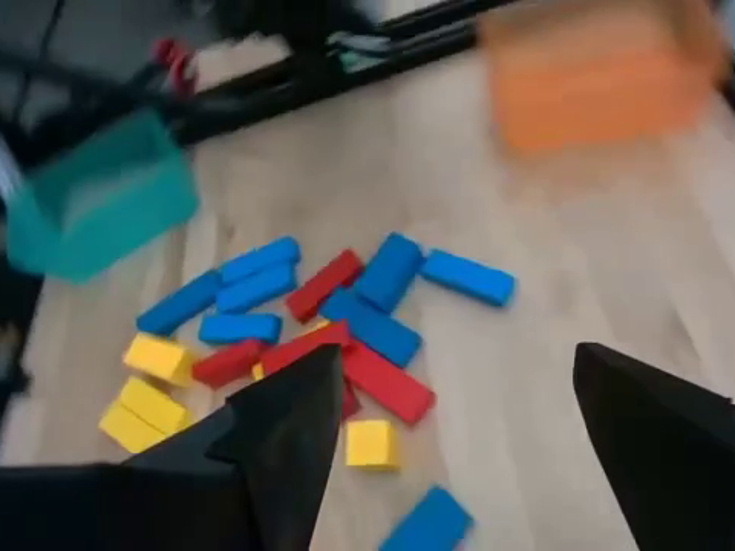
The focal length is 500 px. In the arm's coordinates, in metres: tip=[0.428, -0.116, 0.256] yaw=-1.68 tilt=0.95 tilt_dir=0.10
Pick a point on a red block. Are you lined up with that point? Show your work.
Red block: at (339, 274)
Going straight down, the gripper lands at: (544, 510)
Gap right in the picture ≈ -0.149 m
Gap up in the picture ≈ 0.192 m
Picture right, in the arm's axes = (cos(yaw), sin(yaw)) = (cos(-1.68), sin(-1.68)) = (-0.109, -0.994)
Picture up, in the arm's axes = (-sin(yaw), cos(yaw)) = (0.994, -0.109)
Move = gap right × picture right + gap up × picture up = -0.149 × (-0.109, -0.994) + 0.192 × (0.994, -0.109) = (0.207, 0.127) m
New position = tip + move = (0.428, -0.116) + (0.207, 0.127) = (0.635, 0.011) m
Distance to move = √(0.207² + 0.127²) = 0.243 m
Lined up (within 0.02 m)? 0.243 ≥ 0.02, so no
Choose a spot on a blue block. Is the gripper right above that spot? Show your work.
Blue block: at (375, 328)
Going straight down, the gripper lands at: (544, 510)
Gap right in the picture ≈ -0.114 m
Gap up in the picture ≈ 0.136 m
Picture right, in the arm's axes = (cos(yaw), sin(yaw)) = (cos(-1.68), sin(-1.68)) = (-0.109, -0.994)
Picture up, in the arm's axes = (-sin(yaw), cos(yaw)) = (0.994, -0.109)
Move = gap right × picture right + gap up × picture up = -0.114 × (-0.109, -0.994) + 0.136 × (0.994, -0.109) = (0.148, 0.098) m
New position = tip + move = (0.428, -0.116) + (0.148, 0.098) = (0.576, -0.018) m
Distance to move = √(0.148² + 0.098²) = 0.178 m
Lined up (within 0.02 m)? 0.178 ≥ 0.02, so no
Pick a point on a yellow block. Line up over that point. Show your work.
Yellow block: at (158, 357)
Going straight down, the gripper lands at: (544, 510)
Gap right in the picture ≈ -0.308 m
Gap up in the picture ≈ 0.127 m
Picture right, in the arm's axes = (cos(yaw), sin(yaw)) = (cos(-1.68), sin(-1.68)) = (-0.109, -0.994)
Picture up, in the arm's axes = (-sin(yaw), cos(yaw)) = (0.994, -0.109)
Move = gap right × picture right + gap up × picture up = -0.308 × (-0.109, -0.994) + 0.127 × (0.994, -0.109) = (0.160, 0.292) m
New position = tip + move = (0.428, -0.116) + (0.160, 0.292) = (0.588, 0.176) m
Distance to move = √(0.160² + 0.292²) = 0.333 m
Lined up before moving (within 0.02 m)? 0.333 ≥ 0.02, so no
